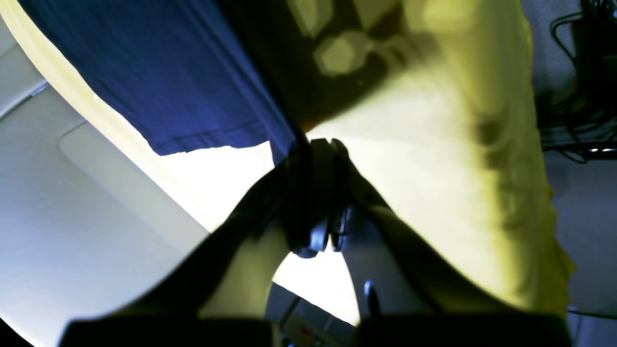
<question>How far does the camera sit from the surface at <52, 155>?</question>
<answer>around 0.600 meters</answer>
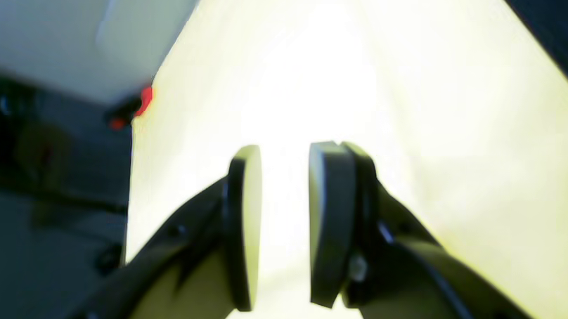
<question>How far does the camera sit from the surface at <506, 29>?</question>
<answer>around 0.200 meters</answer>
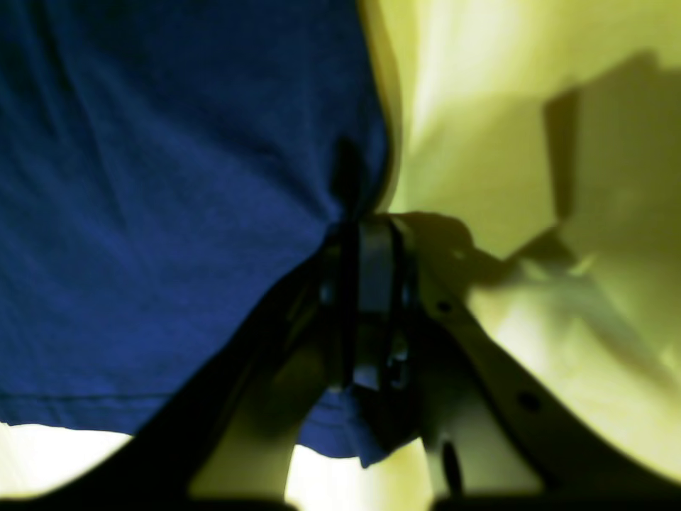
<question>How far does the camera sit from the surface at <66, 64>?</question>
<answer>around 0.155 meters</answer>
